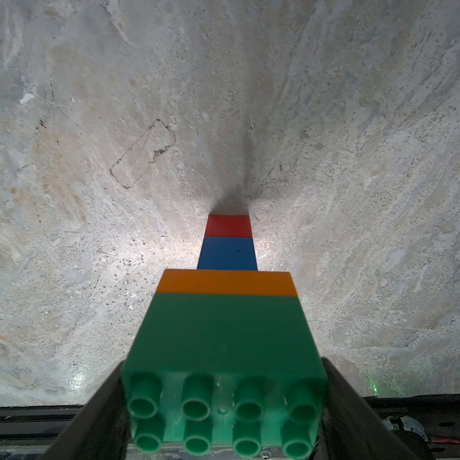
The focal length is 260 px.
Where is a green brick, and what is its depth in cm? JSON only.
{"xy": [226, 338], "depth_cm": 8.7}
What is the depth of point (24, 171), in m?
0.195
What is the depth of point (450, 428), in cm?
27.2
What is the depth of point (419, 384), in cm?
26.2
